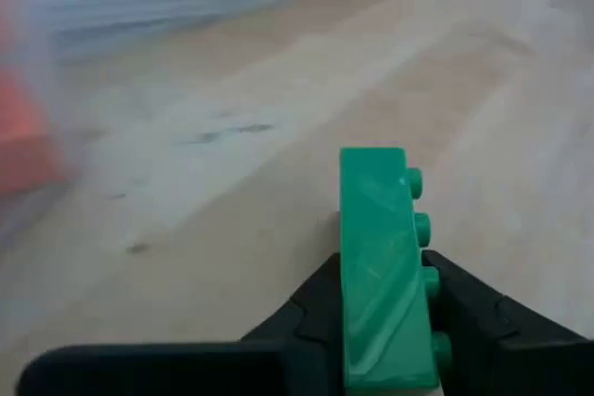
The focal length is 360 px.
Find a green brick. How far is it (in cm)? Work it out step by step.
Position in the image: (377, 270)
Edges: (340, 270), (425, 267)
Apparent size = √((425 - 340)² + (270 - 267)²) = 85 px
Real size ≈ 2.0 cm
Depth = focal length · real size / apparent size = 360 · 2.0 / 85 = 8.5 cm
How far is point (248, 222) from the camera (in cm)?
12.0
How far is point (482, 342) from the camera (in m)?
0.065
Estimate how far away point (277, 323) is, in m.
0.064
